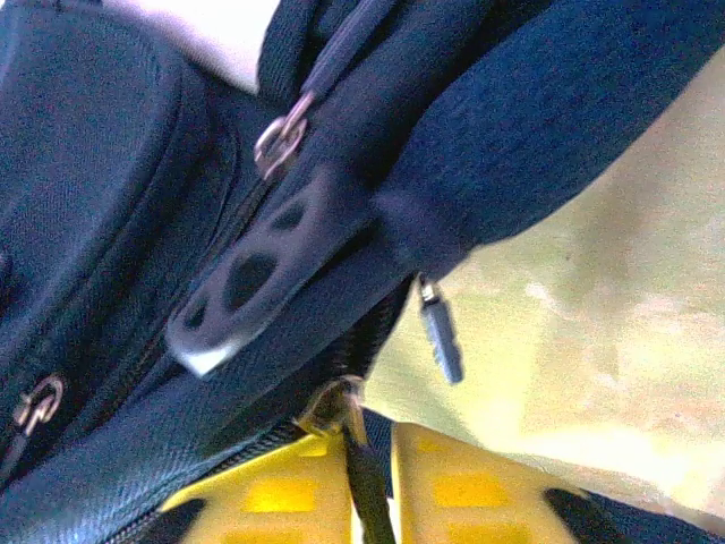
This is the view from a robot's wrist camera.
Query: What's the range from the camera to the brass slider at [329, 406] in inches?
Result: 3.6 in
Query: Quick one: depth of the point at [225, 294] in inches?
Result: 3.0 in
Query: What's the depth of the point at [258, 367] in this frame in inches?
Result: 3.0 in
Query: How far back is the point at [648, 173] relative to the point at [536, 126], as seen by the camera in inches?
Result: 2.3 in
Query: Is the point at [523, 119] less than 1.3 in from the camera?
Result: no
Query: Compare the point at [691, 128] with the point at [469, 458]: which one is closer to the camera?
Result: the point at [469, 458]
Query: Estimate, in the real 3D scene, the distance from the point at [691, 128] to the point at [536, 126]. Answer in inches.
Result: 3.5 in
